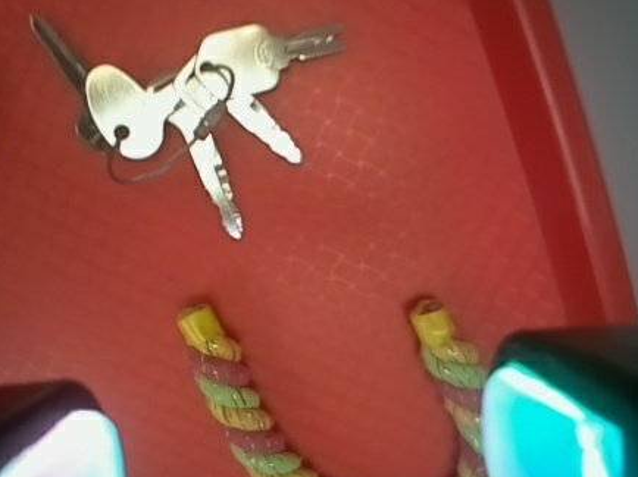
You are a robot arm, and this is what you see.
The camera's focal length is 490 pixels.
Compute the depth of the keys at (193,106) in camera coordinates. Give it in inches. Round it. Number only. 7
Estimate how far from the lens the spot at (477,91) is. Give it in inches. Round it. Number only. 7
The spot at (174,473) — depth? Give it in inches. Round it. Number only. 7
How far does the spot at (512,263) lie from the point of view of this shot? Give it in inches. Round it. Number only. 7
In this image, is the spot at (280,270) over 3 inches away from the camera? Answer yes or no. yes
